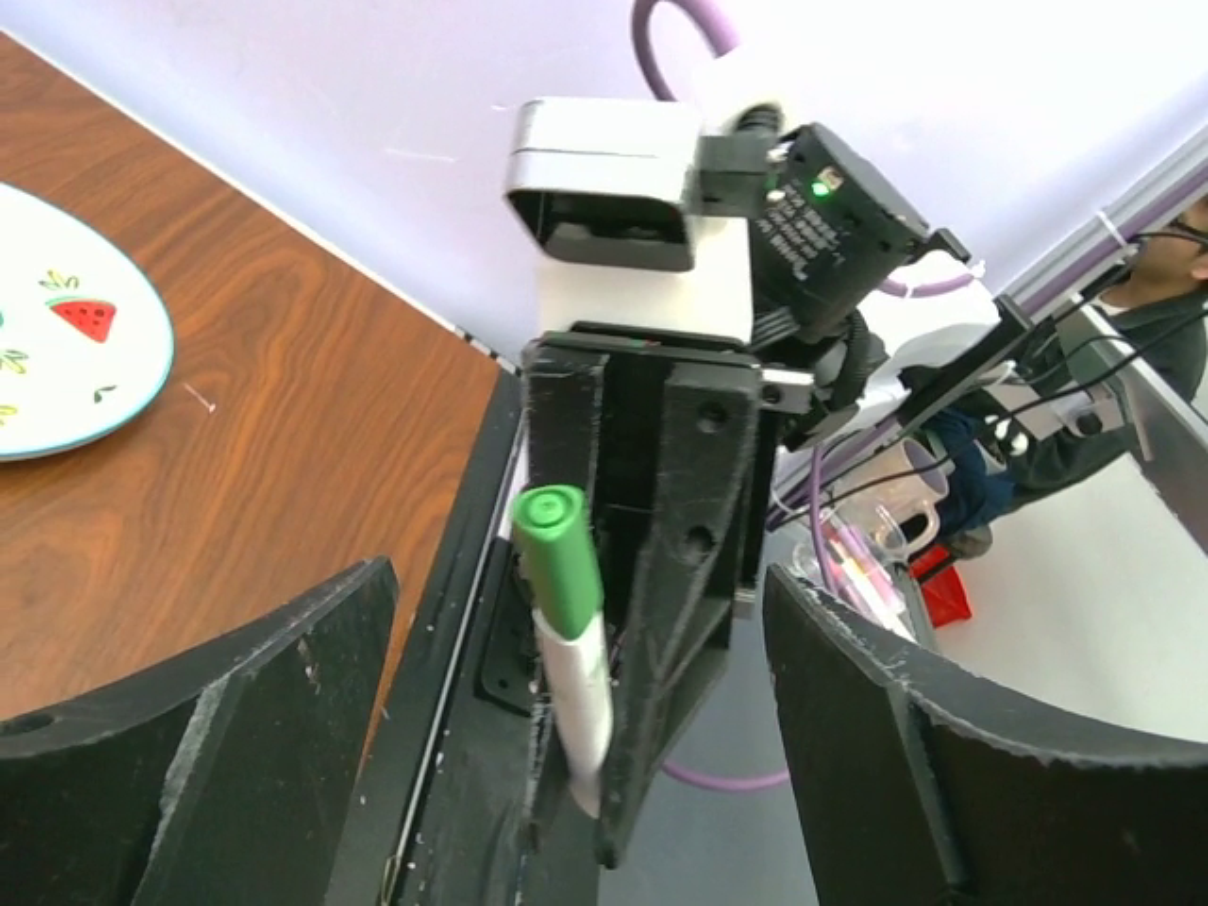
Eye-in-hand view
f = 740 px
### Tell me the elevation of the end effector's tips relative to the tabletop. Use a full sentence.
To bring its tips level with the tabletop, the hand must descend 27.3 cm.

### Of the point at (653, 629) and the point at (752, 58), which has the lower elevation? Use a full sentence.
Of the point at (653, 629) and the point at (752, 58), the point at (653, 629) is lower.

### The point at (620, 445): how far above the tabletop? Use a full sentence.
Relative to the tabletop, the height of the point at (620, 445) is 26.6 cm.

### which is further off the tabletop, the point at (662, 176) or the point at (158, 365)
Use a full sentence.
The one that's higher is the point at (662, 176).

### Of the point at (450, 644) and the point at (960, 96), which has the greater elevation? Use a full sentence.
The one that's higher is the point at (960, 96).

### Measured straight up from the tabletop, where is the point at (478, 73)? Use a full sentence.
The point at (478, 73) is 18.1 cm above the tabletop.

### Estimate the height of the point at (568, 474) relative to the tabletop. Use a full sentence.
Measured up from the tabletop, the point at (568, 474) is at 25.8 cm.

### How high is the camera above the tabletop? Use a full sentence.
The camera is 36.9 cm above the tabletop.

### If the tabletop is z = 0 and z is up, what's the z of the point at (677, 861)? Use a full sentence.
Measured up from the tabletop, the point at (677, 861) is at 0.0 cm.

